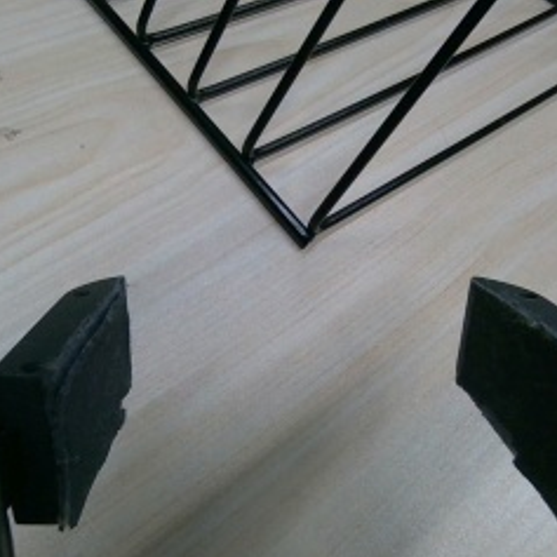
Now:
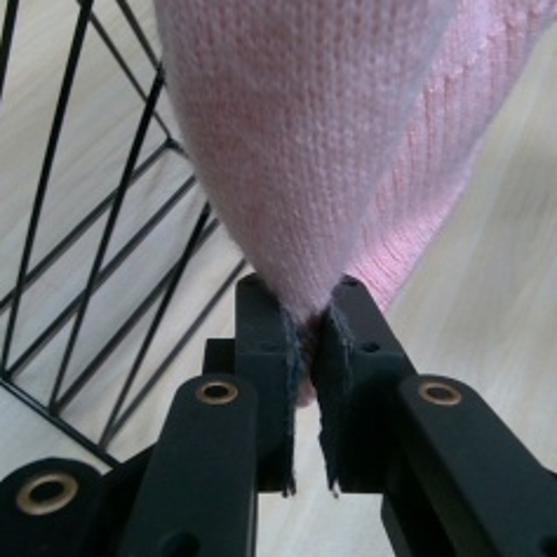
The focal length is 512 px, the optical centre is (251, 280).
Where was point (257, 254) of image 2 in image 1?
moved
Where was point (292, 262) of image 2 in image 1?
out of view
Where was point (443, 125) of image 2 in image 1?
out of view
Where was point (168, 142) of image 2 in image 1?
out of view
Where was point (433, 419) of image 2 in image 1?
on the gripper
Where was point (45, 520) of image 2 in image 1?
on the gripper
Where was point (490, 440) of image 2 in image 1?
on the gripper
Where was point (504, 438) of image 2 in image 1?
on the gripper
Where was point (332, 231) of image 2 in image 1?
out of view
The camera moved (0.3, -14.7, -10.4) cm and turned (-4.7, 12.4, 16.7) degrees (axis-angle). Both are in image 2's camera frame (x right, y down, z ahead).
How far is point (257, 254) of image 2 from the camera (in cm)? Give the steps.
In image 1: it moved, so can't triangulate
Depth by eye ≈ 9.2 cm
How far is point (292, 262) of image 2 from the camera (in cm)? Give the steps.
In image 1: out of view, so can't triangulate
Depth by eye ≈ 9.0 cm
